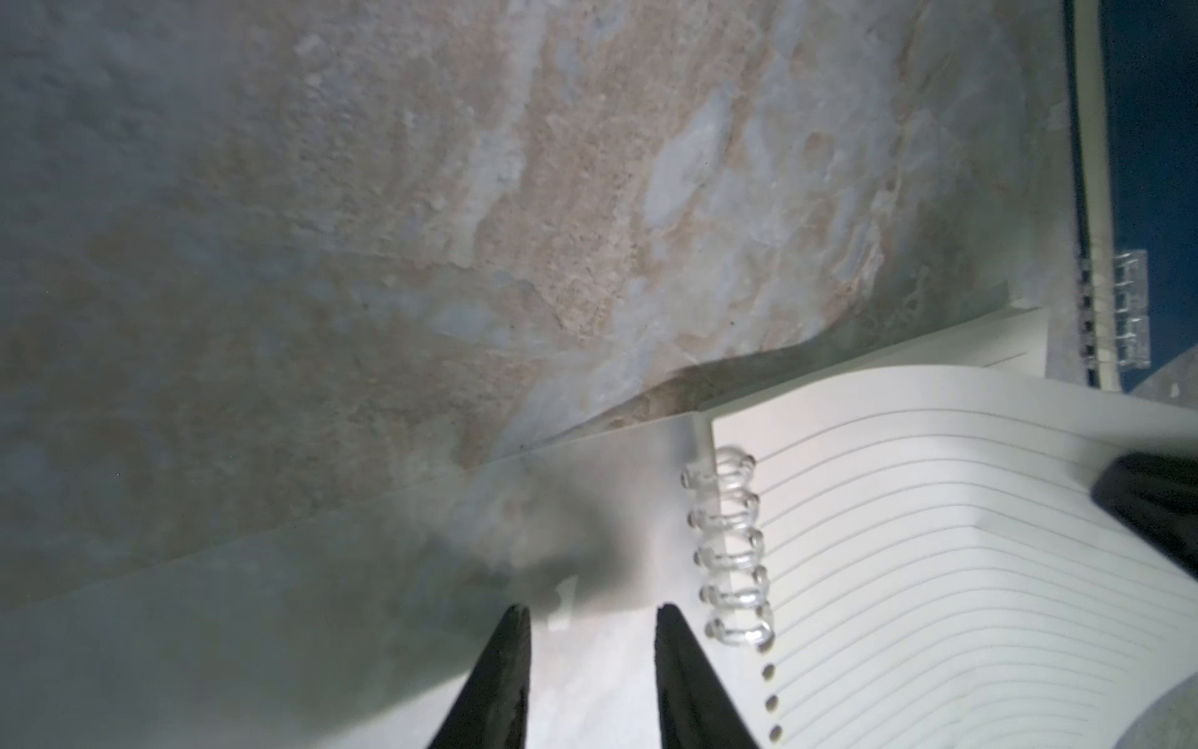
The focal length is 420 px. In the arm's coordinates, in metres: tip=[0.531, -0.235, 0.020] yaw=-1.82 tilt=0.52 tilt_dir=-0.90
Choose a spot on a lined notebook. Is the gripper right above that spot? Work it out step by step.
Lined notebook: at (933, 602)
Spot straight below the gripper: (580, 595)
Gap right in the picture ≈ 0.121 m
Gap up in the picture ≈ -0.022 m
Picture right, in the arm's axes = (cos(yaw), sin(yaw)) = (cos(-1.82), sin(-1.82)) = (-0.247, -0.969)
Picture up, in the arm's axes = (-sin(yaw), cos(yaw)) = (0.969, -0.247)
Move = gap right × picture right + gap up × picture up = 0.121 × (-0.247, -0.969) + (-0.022) × (0.969, -0.247) = (-0.051, -0.112) m
Goal = tip + move = (0.531, -0.235) + (-0.051, -0.112) = (0.480, -0.347) m
Length of the move = √((-0.051)² + (-0.112)²) = 0.123 m
Lined up (within 0.02 m)? 0.123 ≥ 0.02, so no
